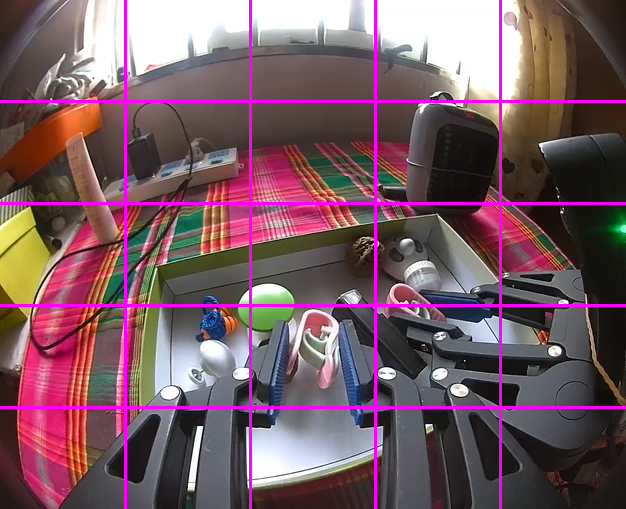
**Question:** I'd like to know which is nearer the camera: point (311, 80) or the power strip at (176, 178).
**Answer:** The power strip at (176, 178).

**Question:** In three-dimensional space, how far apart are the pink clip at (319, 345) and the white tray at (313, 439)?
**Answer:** 5.7 centimetres.

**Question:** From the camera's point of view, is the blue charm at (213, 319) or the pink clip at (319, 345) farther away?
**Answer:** The blue charm.

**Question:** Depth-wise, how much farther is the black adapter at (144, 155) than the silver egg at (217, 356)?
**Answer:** 15.4 centimetres.

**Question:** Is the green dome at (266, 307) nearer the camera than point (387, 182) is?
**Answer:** Yep.

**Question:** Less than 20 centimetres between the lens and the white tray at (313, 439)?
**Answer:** Yep.

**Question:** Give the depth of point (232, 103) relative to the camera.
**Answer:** 39.6 centimetres.

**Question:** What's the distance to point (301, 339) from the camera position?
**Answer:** 11.1 centimetres.

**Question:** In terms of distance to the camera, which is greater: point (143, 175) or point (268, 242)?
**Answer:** Point (143, 175).

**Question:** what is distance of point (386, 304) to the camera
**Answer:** 16.1 centimetres.

